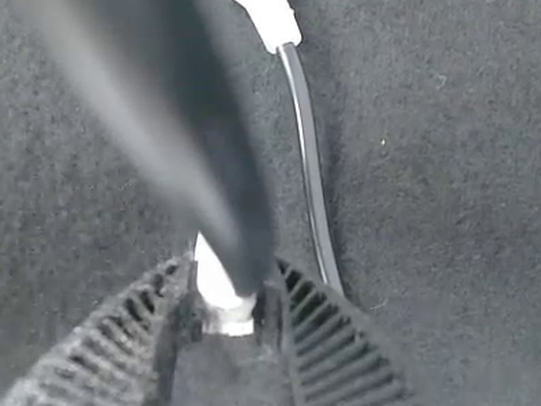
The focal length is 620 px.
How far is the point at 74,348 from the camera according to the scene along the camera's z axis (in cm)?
9.8

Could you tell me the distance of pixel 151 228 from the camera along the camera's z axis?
0.176 m

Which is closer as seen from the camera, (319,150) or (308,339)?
(308,339)

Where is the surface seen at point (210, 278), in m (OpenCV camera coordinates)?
(-0.011, 0.014, 0.117)

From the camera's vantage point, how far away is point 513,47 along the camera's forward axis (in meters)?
0.171

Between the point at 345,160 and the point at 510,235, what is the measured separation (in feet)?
0.161

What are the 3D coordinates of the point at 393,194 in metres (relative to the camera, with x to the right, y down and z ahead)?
(0.034, -0.003, 0.173)

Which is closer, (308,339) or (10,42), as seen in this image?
(308,339)

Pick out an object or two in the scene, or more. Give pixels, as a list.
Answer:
- blurred dark band (168, 68)

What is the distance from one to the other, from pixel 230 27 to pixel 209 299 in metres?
0.087

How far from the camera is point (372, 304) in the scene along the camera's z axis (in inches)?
6.85

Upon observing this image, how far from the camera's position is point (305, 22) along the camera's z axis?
172 millimetres

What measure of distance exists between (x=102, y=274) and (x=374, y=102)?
3.58 inches

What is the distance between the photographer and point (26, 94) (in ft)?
0.577

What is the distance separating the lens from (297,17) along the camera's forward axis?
0.172m

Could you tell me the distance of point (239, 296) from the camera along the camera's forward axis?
0.117m

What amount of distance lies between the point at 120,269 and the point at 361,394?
4.04 inches
